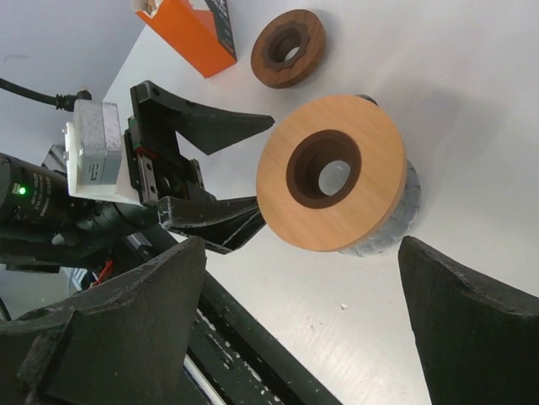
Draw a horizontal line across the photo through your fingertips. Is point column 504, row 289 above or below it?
below
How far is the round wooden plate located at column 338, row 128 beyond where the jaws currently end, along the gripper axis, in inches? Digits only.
5
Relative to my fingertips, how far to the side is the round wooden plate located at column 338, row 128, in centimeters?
3 to the right
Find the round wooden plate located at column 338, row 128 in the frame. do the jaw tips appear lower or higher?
lower
